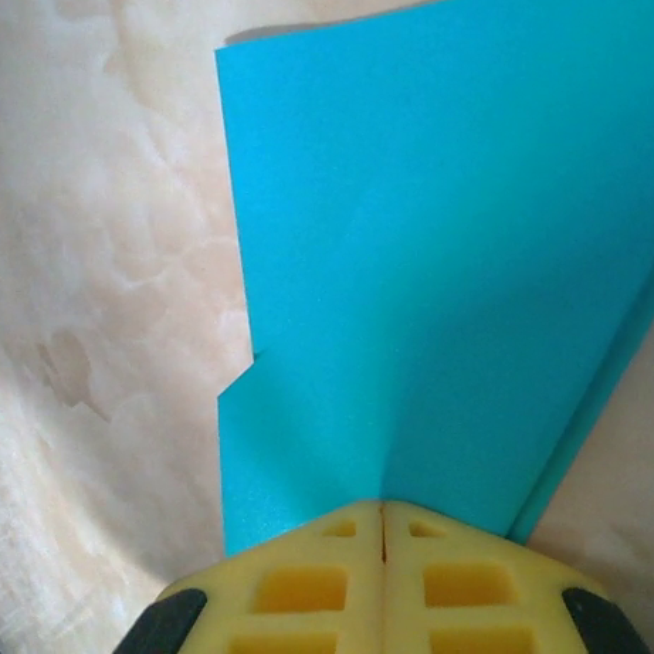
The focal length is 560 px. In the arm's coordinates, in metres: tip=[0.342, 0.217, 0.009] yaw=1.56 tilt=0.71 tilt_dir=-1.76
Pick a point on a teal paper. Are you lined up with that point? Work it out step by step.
Teal paper: pixel (481, 178)
Spot straight below the gripper: (386, 527)
Error right in the image ≈ 0.014 m
Error up in the image ≈ 0.058 m
Image right, in the arm's axes = (cos(yaw), sin(yaw)) = (cos(1.56), sin(1.56)) = (0.011, 1.000)
Image up, in the arm's axes = (-sin(yaw), cos(yaw)) = (-1.000, 0.011)
Move = error right × image right + error up × image up = 0.014 × (0.011, 1.000) + 0.058 × (-1.000, 0.011) = (-0.058, 0.015) m
New position = tip + move = (0.342, 0.217) + (-0.058, 0.015) = (0.284, 0.232) m
Distance to move = √((-0.058)² + 0.015²) = 0.060 m
Lined up (within 0.02 m)? 0.060 ≥ 0.02, so no
